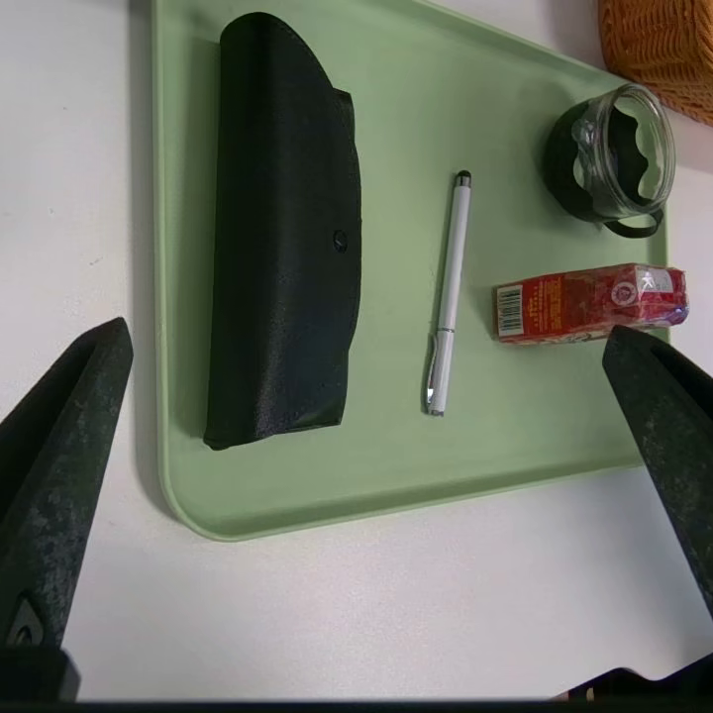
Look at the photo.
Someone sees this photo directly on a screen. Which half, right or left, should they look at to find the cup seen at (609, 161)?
right

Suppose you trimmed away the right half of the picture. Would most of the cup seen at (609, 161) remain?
no

